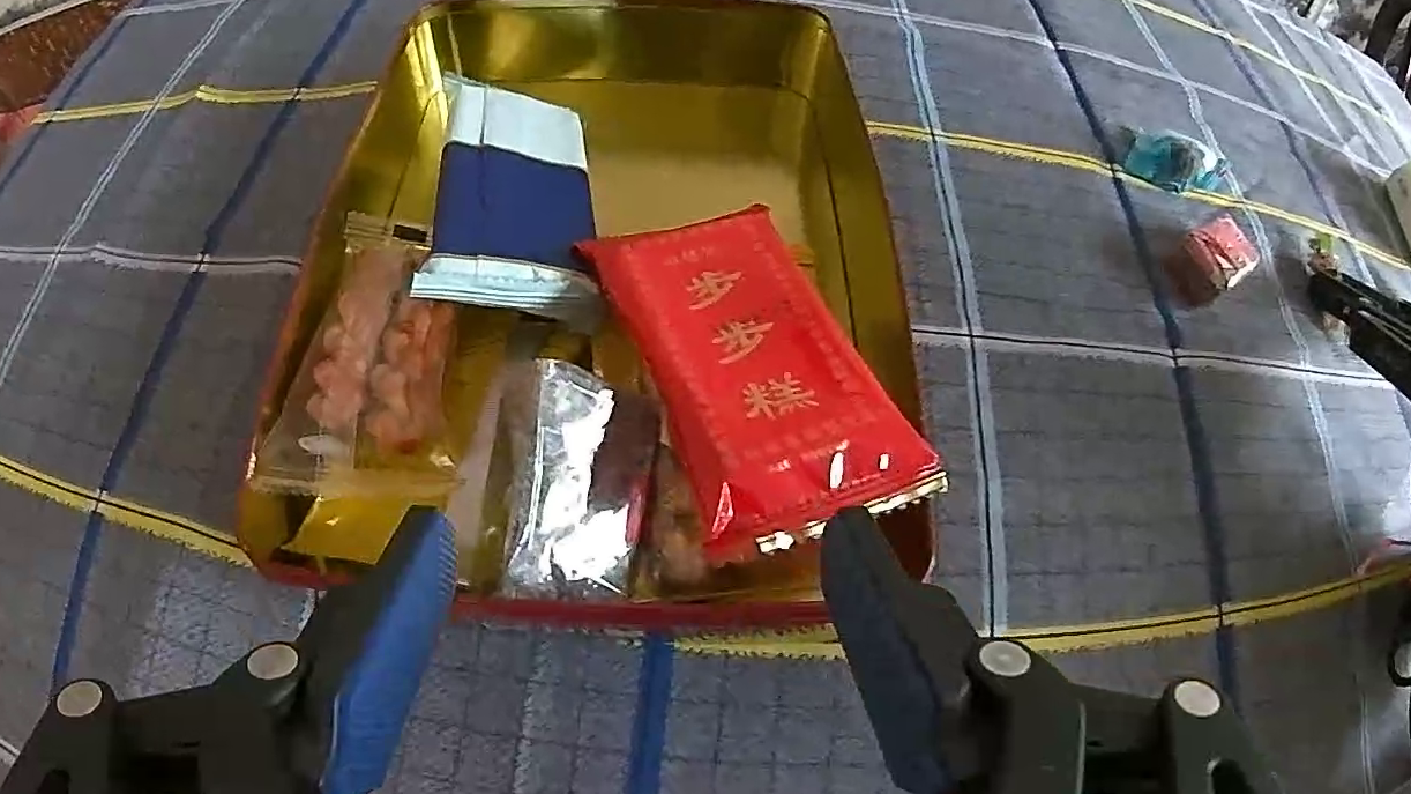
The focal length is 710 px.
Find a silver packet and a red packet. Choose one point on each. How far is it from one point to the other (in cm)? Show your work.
Silver packet: pixel (582, 439), depth ~ 17.4 cm
Red packet: pixel (788, 429), depth ~ 16.1 cm
Gap in the image plane ~ 4.8 cm
Depth gap = 17.4 - 16.1 = 1.3 cm
Straight-line distance = sqrt(gap in the image plane**2 + depth gap**2) = sqrt(4.8**2 + 1.3**2) = 5.0 cm
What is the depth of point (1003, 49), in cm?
34.4
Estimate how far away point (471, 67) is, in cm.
29.8
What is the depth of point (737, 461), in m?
0.156
